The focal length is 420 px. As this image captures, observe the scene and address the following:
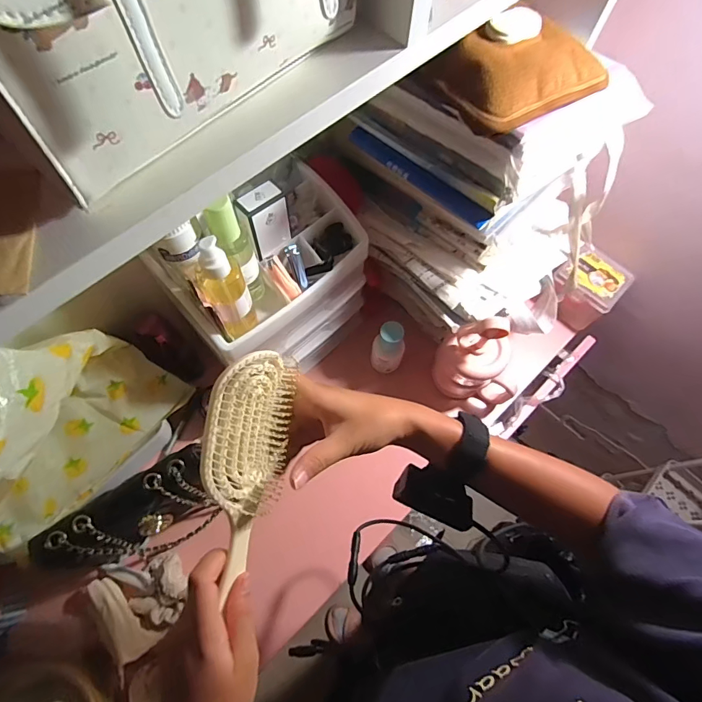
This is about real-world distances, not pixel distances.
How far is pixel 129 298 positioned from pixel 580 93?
53.2cm

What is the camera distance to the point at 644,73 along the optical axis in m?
0.516

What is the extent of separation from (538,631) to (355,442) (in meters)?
0.220

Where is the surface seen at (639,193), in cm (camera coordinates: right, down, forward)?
(42.2, -23.0, 62.6)

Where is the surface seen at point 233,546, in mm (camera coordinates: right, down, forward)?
(-86, 143, 299)

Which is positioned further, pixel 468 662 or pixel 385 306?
pixel 385 306

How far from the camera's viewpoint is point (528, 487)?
1.107 ft

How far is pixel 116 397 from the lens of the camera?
1.726 ft

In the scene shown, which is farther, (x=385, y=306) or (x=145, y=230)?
(x=385, y=306)

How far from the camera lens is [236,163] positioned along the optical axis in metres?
0.237

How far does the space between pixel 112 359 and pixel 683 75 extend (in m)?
0.746

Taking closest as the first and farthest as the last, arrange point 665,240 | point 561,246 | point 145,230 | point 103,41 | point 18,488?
point 103,41 < point 145,230 < point 18,488 < point 561,246 < point 665,240

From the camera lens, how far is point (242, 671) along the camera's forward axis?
0.279 metres

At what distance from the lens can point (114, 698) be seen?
499 millimetres

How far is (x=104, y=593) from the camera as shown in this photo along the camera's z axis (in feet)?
1.753

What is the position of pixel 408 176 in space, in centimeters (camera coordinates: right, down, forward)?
(6.6, -20.1, 49.1)

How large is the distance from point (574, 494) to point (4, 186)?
0.426 m

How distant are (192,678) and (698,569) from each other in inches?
12.92

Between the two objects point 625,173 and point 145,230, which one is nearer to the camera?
point 145,230

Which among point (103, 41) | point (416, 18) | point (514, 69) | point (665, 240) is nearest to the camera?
point (103, 41)

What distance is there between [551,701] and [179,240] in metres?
0.451

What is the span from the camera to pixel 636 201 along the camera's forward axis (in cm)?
63.7

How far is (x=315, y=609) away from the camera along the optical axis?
1.816ft
